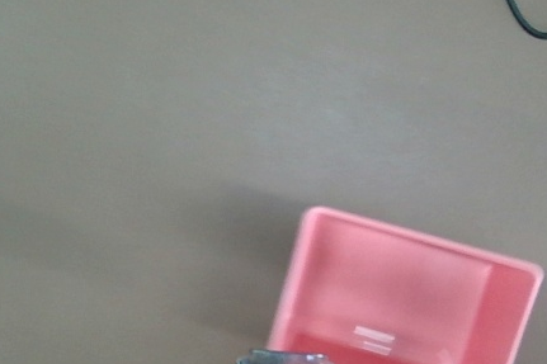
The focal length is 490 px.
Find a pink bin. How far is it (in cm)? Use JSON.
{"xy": [418, 315], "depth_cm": 36.2}
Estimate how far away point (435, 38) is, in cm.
33.9
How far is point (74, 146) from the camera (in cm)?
36.9
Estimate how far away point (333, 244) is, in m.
0.360
